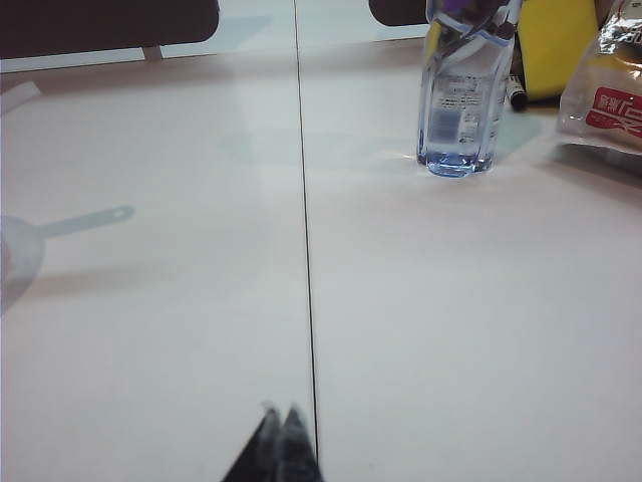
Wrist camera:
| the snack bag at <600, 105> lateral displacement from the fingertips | right: 200 mm |
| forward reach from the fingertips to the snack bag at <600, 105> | 273 mm |
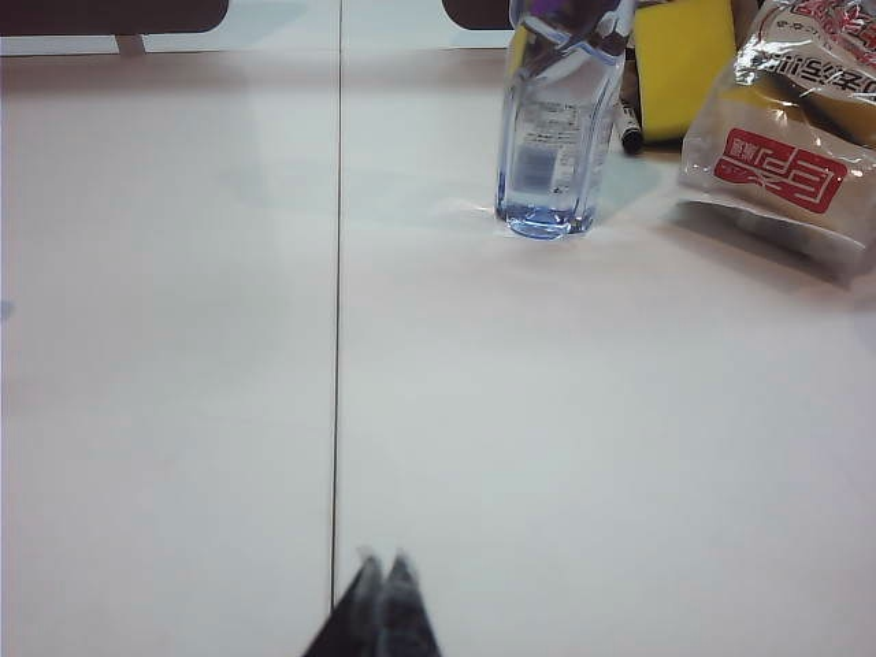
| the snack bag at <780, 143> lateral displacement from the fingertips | right: 175 mm |
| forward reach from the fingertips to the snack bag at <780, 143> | 263 mm |
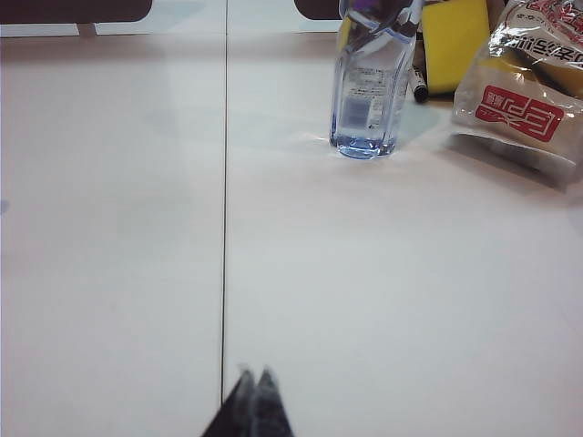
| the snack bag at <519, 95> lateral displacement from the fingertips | right: 175 mm |
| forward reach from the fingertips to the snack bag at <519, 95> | 264 mm |
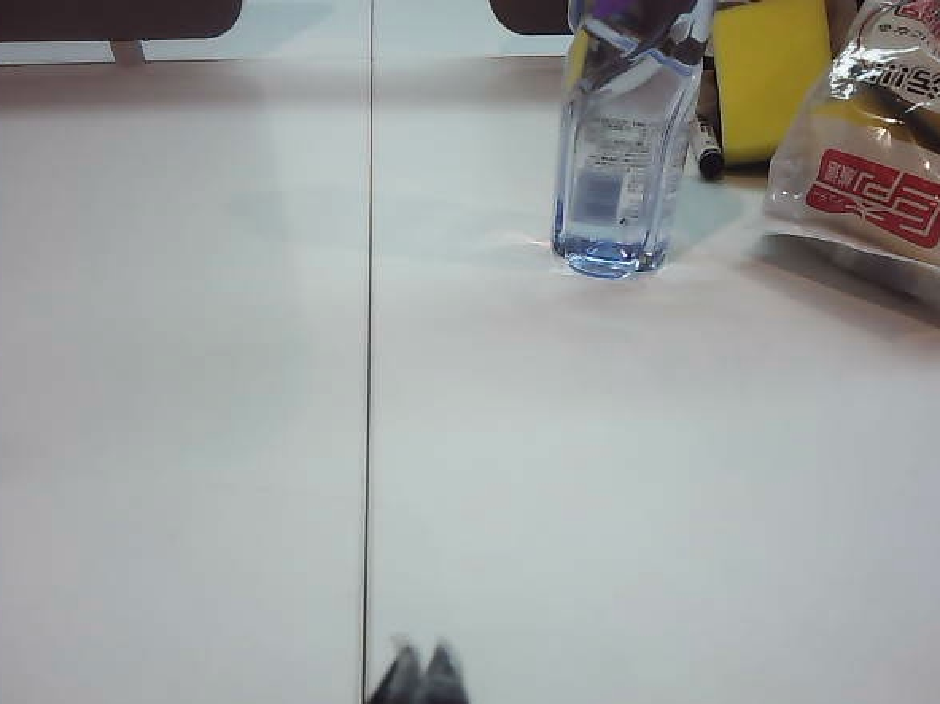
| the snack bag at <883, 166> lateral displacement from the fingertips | right: 175 mm |
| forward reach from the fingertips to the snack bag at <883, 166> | 264 mm |
